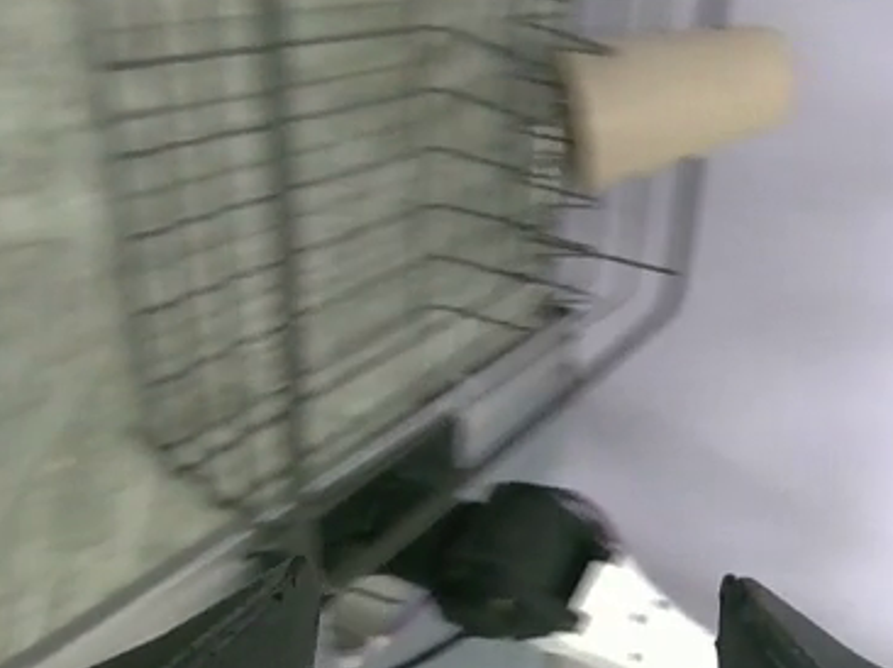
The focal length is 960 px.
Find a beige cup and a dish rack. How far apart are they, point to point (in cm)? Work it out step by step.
Beige cup: at (664, 98), depth ≈ 53.6 cm
Dish rack: at (359, 237), depth ≈ 51.8 cm
Difference across the image ≈ 18.7 cm
Depth difference = 53.6 - 51.8 = 1.8 cm
Distance = √(difference across the image² + depth difference²) = √(18.7² + 1.8²) = 18.8 cm
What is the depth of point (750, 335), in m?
0.752
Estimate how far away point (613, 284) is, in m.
0.788
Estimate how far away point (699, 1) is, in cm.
65.9
